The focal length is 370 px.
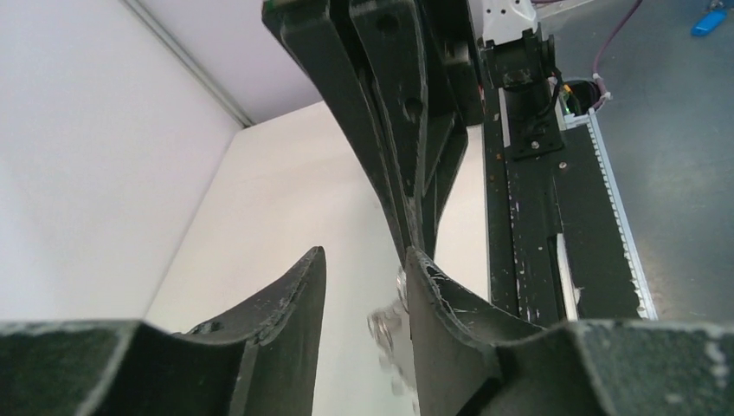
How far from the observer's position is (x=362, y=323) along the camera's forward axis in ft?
1.709

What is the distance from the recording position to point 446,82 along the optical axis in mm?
162

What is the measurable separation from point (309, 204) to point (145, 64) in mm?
548

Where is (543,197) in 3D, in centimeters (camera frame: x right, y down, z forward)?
(23.5, -1.6, 49.9)

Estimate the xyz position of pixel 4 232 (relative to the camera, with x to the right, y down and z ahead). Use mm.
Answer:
(-595, 38, 603)

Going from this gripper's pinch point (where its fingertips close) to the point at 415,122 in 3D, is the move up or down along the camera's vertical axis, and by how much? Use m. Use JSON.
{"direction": "up", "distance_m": 0.052}

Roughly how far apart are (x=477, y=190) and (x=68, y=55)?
0.821 metres

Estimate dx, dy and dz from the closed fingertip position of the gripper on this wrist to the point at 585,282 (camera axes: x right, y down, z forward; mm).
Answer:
(243, 64, 262)

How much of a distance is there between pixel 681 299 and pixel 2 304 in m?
0.919

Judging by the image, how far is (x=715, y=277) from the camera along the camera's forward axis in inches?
14.17

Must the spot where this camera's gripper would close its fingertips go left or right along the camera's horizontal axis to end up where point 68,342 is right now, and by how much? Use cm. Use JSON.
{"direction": "left", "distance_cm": 2.5}

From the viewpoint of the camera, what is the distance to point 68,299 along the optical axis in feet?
2.180

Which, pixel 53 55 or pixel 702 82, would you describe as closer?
pixel 702 82

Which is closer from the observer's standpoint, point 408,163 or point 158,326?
point 408,163

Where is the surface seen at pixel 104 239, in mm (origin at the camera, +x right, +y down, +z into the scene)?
(-526, 60, 732)

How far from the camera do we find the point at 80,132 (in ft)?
2.371

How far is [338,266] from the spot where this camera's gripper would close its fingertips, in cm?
46.5

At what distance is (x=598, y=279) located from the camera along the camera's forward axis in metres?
0.407

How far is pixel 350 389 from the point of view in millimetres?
475

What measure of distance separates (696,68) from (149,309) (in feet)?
3.383

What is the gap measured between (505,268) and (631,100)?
306 mm

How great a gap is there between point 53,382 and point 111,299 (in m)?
0.860

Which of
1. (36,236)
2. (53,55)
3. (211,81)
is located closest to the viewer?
(36,236)

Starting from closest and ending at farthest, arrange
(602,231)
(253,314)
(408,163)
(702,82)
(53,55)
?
(253,314) < (408,163) < (602,231) < (702,82) < (53,55)

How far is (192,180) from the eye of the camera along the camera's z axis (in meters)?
0.937

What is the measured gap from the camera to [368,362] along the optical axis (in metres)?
0.485

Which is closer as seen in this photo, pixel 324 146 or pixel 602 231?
pixel 602 231
